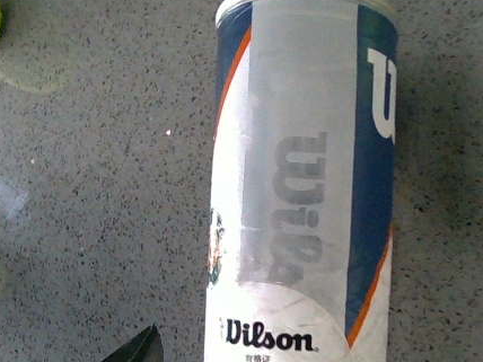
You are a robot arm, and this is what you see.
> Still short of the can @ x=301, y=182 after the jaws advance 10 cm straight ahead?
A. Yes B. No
B. No
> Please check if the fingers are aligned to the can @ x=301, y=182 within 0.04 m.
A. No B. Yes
B. Yes
